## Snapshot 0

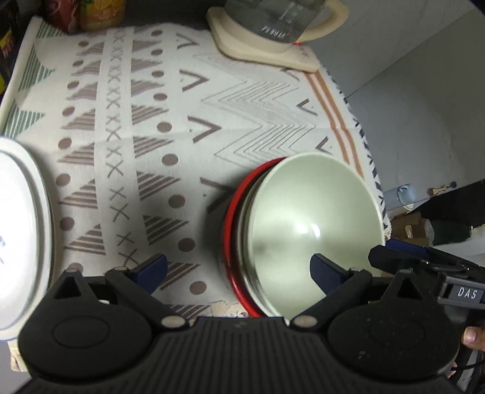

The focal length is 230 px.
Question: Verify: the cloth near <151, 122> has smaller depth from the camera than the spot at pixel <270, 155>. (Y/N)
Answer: Y

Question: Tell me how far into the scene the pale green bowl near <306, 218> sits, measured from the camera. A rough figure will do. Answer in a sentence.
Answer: The camera is separated from the pale green bowl near <306, 218> by 0.25 m.

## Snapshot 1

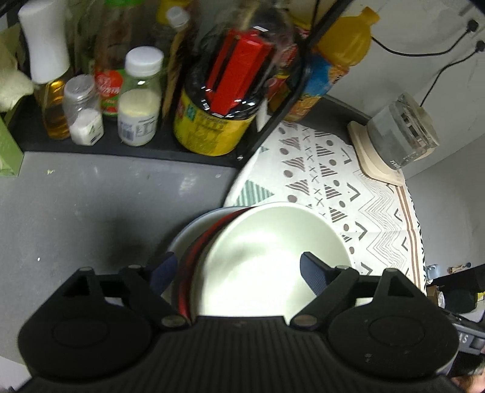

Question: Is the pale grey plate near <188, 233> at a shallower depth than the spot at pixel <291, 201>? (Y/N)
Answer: Y

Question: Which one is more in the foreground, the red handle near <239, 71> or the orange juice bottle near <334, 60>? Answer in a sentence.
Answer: Depth-wise, of the red handle near <239, 71> and the orange juice bottle near <334, 60>, the nearer is the red handle.

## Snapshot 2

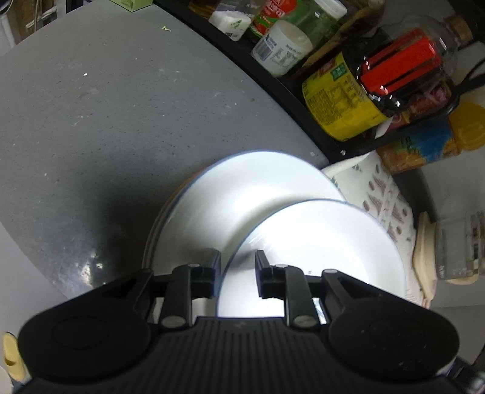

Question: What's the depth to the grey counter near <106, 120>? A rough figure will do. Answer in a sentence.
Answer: The estimated depth of the grey counter near <106, 120> from the camera is 0.17 m.

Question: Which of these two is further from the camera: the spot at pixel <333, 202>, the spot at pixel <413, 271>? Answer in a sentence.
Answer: Ranking the spot at pixel <333, 202> and the spot at pixel <413, 271> by depth, the farther comes out as the spot at pixel <413, 271>.

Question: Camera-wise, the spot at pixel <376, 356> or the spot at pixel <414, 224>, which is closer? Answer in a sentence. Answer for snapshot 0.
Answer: Of the spot at pixel <376, 356> and the spot at pixel <414, 224>, the lower depth value goes to the spot at pixel <376, 356>.

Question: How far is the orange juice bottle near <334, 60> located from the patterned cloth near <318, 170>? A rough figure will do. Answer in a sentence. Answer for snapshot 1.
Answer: The direct distance between the orange juice bottle near <334, 60> and the patterned cloth near <318, 170> works out to 0.21 m.

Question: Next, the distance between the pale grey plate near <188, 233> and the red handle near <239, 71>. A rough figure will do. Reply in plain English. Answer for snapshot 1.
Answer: Straight-line distance, the pale grey plate near <188, 233> to the red handle near <239, 71>: 0.17 m.

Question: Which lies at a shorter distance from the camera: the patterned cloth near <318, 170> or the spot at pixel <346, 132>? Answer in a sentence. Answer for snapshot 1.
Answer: Between the patterned cloth near <318, 170> and the spot at pixel <346, 132>, the one more in the foreground is the patterned cloth near <318, 170>.

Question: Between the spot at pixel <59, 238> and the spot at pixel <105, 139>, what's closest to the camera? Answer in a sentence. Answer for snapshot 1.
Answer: Between the spot at pixel <59, 238> and the spot at pixel <105, 139>, the lens is nearest to the spot at pixel <59, 238>.

